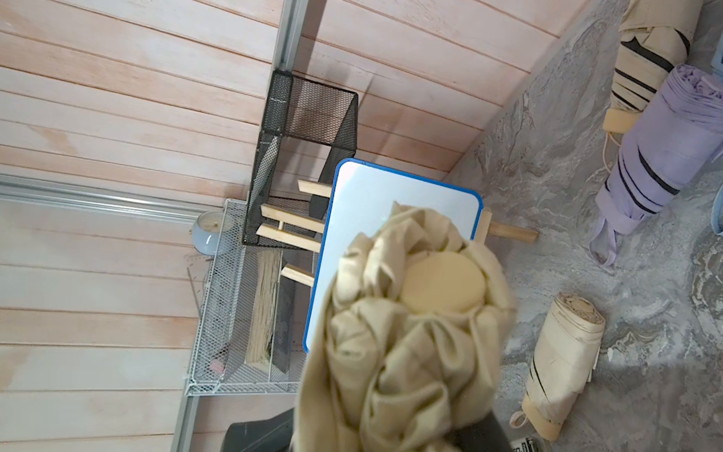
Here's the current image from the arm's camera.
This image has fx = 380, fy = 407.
[request] Does the purple umbrella at pixel 665,144 fall at a range of less than 50 cm from the camera? Yes or no?
[reply] yes
[request] is pixel 58,110 behind pixel 496,84 depth-wise
Yes or no?
[reply] yes
[request] Compute the depth of pixel 483,364 in camera coordinates. I need it in cm. Round it.
[reply] 8
